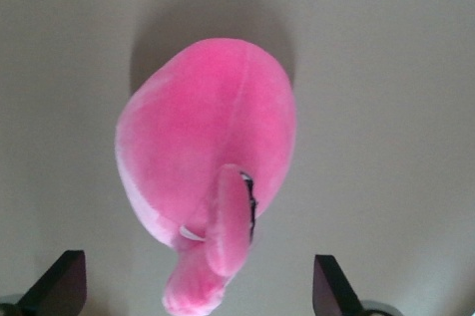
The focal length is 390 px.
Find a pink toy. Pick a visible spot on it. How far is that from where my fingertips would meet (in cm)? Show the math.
Where the fingertips would meet: at (200, 277), depth ≈ 16.4 cm
Pink toy: at (205, 137), depth ≈ 24.3 cm
Ahead = object depth − fingertip depth = 24.3 − 16.4 = 7.9 cm
Right of the fingertips ≈ -0.2 cm
Down from the fingertips ≈ -5.9 cm
Straight-line distance = √(ahead² + right² + down²) = √(7.9² + (-0.2)² + (-5.9)²) = 9.9 cm
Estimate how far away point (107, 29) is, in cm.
34.9
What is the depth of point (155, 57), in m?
0.36
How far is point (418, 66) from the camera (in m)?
0.34
